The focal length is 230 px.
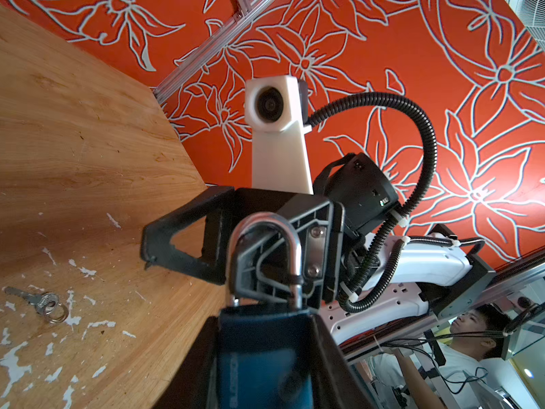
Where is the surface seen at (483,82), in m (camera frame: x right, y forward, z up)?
(0.561, 0.630, 0.305)

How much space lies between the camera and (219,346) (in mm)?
84

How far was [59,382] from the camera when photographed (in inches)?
8.17

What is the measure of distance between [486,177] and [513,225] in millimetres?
138

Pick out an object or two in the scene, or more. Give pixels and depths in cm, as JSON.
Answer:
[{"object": "small silver key", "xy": [35, 302], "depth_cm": 21.8}, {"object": "blue padlock", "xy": [262, 354], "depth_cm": 8.7}]

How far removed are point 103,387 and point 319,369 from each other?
27.6cm

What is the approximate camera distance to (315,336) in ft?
0.27

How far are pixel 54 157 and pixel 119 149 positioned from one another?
0.14 metres

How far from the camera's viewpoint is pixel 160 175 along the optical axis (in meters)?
0.52

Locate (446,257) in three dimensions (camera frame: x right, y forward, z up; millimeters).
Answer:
(247, 342, -70)

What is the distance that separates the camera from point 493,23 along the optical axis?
614 millimetres

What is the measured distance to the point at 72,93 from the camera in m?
0.40

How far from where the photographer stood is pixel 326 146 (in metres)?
0.72

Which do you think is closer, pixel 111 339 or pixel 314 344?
pixel 314 344

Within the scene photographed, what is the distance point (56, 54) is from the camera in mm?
418

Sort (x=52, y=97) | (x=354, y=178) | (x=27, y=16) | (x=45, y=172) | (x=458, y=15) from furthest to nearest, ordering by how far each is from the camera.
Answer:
(x=458, y=15) → (x=27, y=16) → (x=52, y=97) → (x=45, y=172) → (x=354, y=178)

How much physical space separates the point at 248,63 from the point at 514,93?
0.74 metres

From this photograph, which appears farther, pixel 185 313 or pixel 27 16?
pixel 27 16
